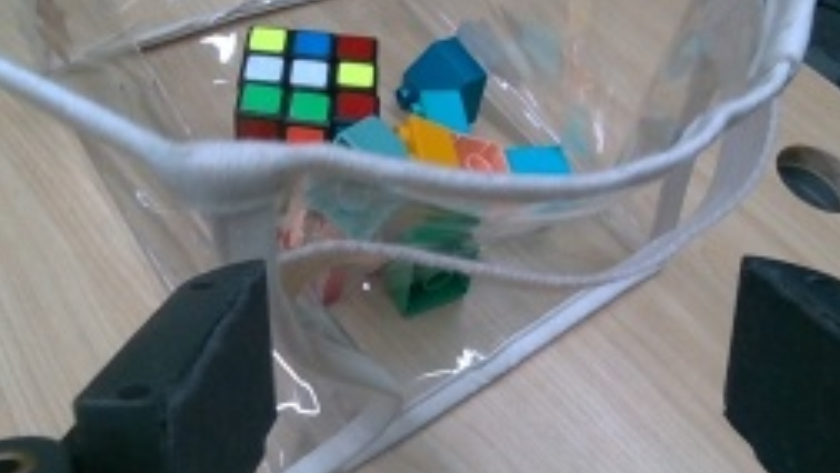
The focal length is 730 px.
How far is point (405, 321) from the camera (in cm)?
30.2
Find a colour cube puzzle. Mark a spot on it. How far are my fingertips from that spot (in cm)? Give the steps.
Where the fingertips would meet: at (496, 309), depth ~ 11.2 cm
Colour cube puzzle: at (308, 68), depth ~ 29.6 cm
Forward = object depth - fingertip depth = 29.6 - 11.2 = 18.4 cm
Right of the fingertips ~ -6.2 cm
Down from the fingertips ~ -8.5 cm
Distance = sqrt(forward**2 + right**2 + down**2) = sqrt(18.4**2 + (-6.2)**2 + (-8.5)**2) = 21.2 cm
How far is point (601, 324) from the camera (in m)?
0.318
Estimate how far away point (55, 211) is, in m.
0.305
